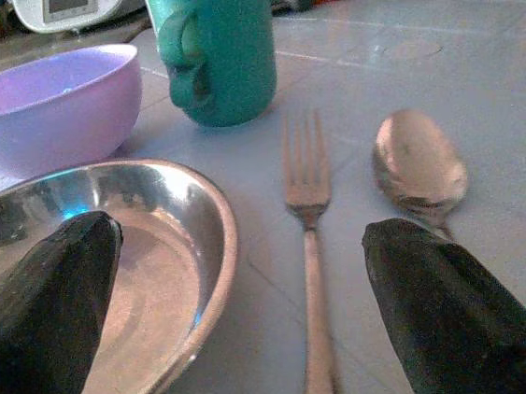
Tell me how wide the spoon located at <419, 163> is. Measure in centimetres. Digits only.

4.8

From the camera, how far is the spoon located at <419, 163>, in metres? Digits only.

0.168

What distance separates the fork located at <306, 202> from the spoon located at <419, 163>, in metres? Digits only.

0.052

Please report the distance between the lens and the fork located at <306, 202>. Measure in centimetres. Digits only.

18.2

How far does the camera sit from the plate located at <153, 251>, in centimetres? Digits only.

17.4

